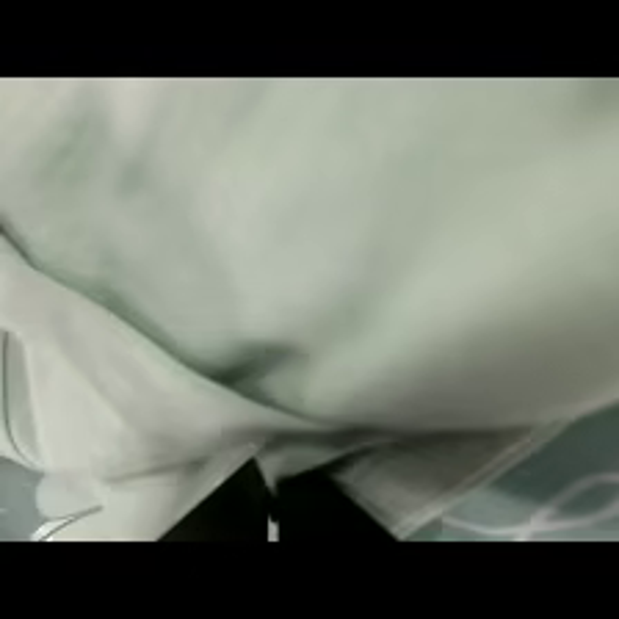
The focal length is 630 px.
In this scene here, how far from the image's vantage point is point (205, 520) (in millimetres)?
140
